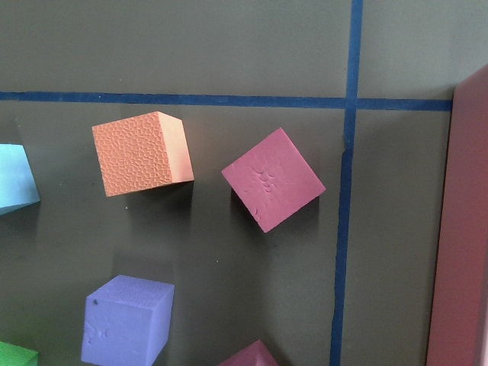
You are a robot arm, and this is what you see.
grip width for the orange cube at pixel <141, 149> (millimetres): 79
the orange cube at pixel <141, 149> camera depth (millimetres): 288
